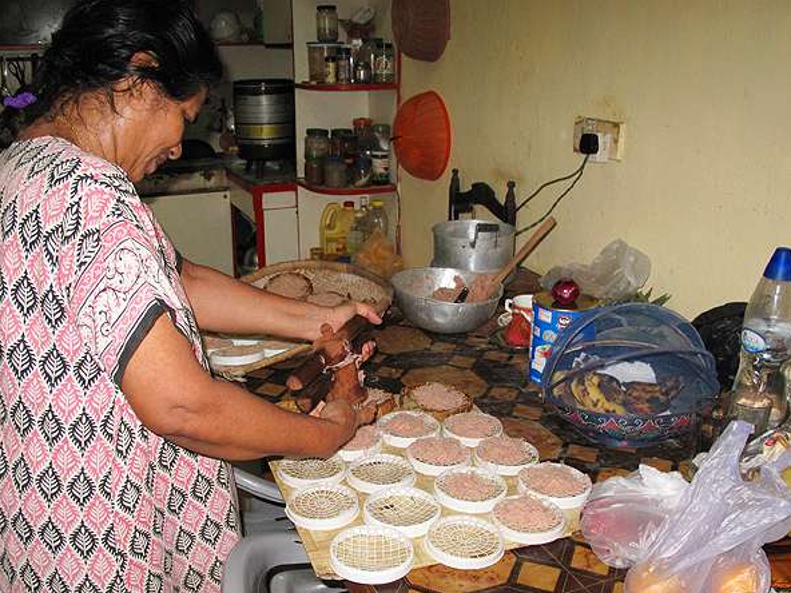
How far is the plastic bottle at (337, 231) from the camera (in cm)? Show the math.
Edges: (336, 203), (336, 255)
Real size: about 29.1 cm
Size in the image = 255 - 203 = 52 px
Focal length: about 680 px
Distance = focal length * real size / size in the image = 680 * 29.1 / 52 = 380.5 cm
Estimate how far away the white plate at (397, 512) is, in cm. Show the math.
Edges: (366, 498), (436, 520)
Real size: about 13.0 cm
Size in the image = sqrt((436 - 366)^2 + (520 - 498)^2) = 73 px
Distance = focal length * real size / size in the image = 680 * 13.0 / 73 = 121.1 cm
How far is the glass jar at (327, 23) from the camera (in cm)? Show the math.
Edges: (326, 5), (327, 42)
Real size: about 19.0 cm
Size in the image = sqrt((327 - 326)^2 + (42 - 5)^2) = 37 px
Distance = focal length * real size / size in the image = 680 * 19.0 / 37 = 349.2 cm
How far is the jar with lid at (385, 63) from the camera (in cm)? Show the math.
Edges: (383, 43), (384, 83)
Real size: about 20.3 cm
Size in the image = sqrt((384 - 383)^2 + (83 - 43)^2) = 40 px
Distance = focal length * real size / size in the image = 680 * 20.3 / 40 = 345.1 cm
